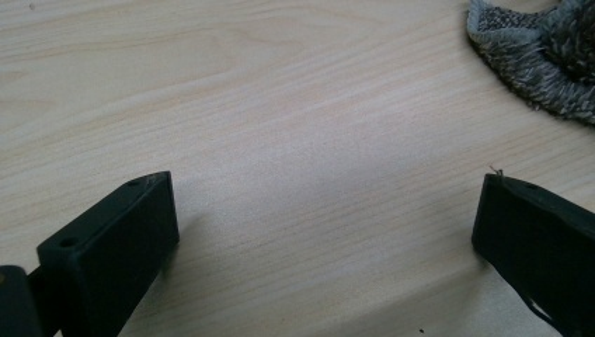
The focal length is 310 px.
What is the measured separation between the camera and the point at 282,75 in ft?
0.418

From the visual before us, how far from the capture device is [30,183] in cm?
10.5

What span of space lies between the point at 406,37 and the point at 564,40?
0.202 feet

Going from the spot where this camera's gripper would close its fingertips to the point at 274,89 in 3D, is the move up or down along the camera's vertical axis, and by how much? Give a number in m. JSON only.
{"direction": "up", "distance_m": 0.040}

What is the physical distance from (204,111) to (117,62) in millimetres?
50

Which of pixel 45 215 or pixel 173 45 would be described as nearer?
pixel 45 215

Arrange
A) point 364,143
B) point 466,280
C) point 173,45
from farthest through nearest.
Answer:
point 173,45
point 364,143
point 466,280

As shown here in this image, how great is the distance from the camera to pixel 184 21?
0.143 meters

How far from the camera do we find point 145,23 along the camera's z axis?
0.143 meters

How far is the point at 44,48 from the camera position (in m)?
0.136

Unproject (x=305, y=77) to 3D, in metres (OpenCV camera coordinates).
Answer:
(0.003, -0.038, 0.127)

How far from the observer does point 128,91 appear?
0.124 metres

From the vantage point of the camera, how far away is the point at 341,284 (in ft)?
0.296

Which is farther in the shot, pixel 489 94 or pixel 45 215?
pixel 489 94

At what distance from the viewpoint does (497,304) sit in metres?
0.088

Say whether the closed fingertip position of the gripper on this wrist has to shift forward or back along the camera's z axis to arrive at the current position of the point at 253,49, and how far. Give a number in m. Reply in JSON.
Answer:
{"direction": "forward", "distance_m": 0.021}

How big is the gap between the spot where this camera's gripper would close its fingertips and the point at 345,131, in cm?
2.3

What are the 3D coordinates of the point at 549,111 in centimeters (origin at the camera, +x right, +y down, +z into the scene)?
(9.9, -2.3, 11.9)

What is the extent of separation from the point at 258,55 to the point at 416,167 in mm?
81

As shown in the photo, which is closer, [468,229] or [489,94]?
[468,229]

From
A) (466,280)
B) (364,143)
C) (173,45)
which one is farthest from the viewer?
(173,45)

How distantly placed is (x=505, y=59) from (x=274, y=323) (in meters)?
0.137

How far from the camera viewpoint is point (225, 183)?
4.14 inches

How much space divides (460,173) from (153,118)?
0.379 feet

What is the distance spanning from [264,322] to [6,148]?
114 millimetres

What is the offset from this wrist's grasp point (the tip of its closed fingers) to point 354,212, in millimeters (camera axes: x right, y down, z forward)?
(9, 7, -13)

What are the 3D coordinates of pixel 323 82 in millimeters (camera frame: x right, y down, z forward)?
(11, -36, 126)
